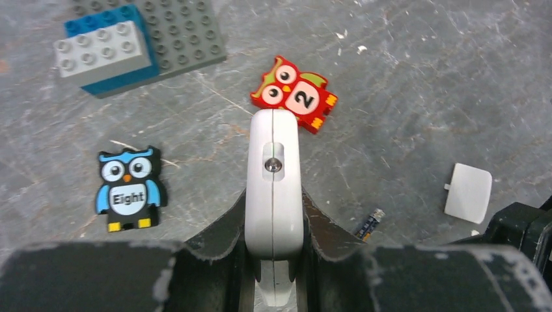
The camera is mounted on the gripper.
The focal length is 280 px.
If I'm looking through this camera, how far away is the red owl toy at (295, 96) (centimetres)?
25.0 centimetres or so.

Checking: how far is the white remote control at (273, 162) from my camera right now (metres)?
0.087 metres.

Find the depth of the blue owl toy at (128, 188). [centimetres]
The blue owl toy at (128, 188) sits about 23.4 centimetres away.

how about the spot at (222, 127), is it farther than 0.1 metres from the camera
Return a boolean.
true

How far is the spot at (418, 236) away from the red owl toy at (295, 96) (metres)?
It's about 0.168 metres.

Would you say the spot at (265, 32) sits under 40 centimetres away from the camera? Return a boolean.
true

